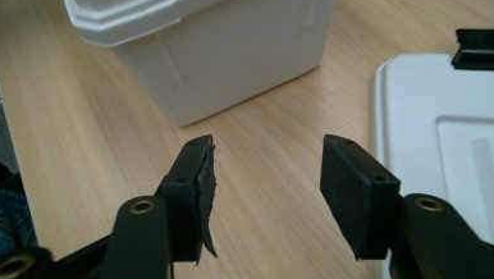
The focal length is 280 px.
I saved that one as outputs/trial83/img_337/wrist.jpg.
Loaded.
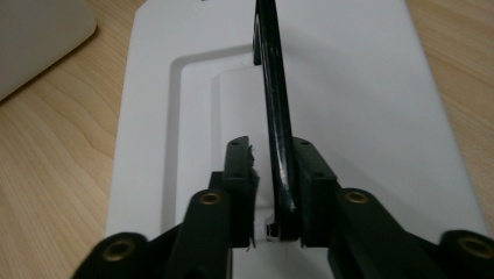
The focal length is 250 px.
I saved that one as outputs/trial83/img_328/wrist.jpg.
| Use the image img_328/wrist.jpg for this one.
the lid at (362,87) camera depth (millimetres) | 149 |
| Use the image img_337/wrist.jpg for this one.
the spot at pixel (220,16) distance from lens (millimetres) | 166 |
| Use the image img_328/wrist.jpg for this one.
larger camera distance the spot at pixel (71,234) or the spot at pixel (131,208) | spot at pixel (71,234) |
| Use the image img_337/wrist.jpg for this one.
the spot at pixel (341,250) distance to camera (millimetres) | 195 |
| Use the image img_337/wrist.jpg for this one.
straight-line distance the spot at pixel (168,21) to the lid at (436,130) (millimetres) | 199 |
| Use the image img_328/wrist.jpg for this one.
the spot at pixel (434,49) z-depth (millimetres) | 162 |
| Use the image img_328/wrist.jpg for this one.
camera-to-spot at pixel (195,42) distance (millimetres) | 162 |
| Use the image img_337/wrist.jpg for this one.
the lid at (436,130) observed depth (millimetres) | 204 |
